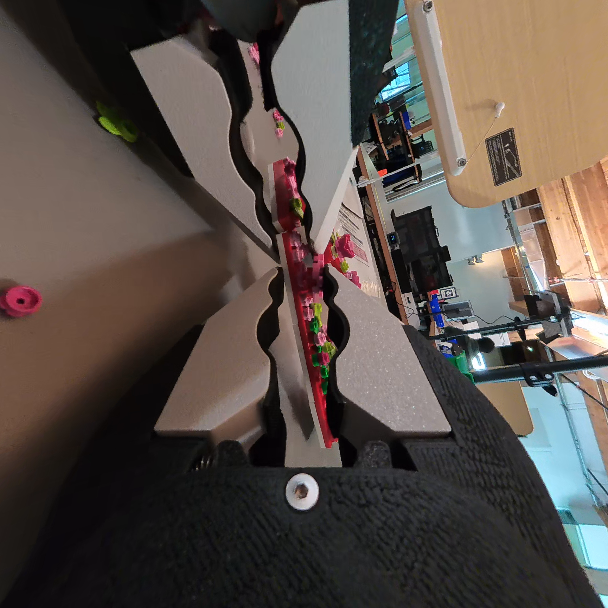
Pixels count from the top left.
Which one's further back, the surface at (95,545) or the surface at (607,216)?
surface at (607,216)
in the picture how much farther away the surface at (579,118) is than the surface at (198,85)
Measure in mm.
296
which of the surface at (256,189) and the surface at (425,246) does the camera see from farther away
surface at (425,246)
The surface at (370,177) — depth? Measure in mm.
1627
I want to know how far the surface at (256,189) is from the surface at (579,118). Measure in mm.
529
